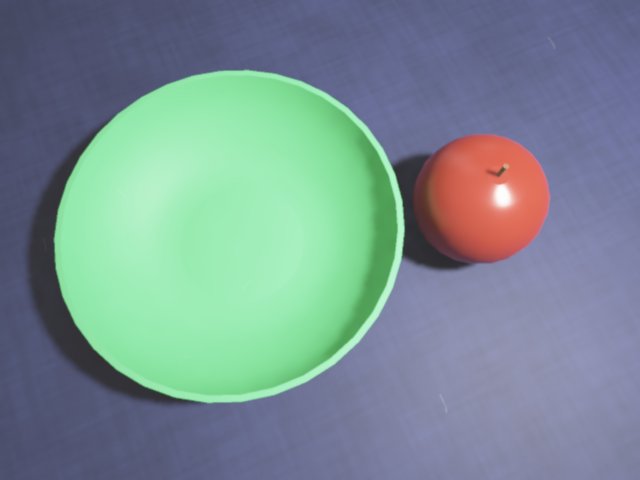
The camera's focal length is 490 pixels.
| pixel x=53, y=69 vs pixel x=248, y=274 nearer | pixel x=248, y=274 |
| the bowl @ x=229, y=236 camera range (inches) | 11.6 |
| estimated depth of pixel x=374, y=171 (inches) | 10.7 |
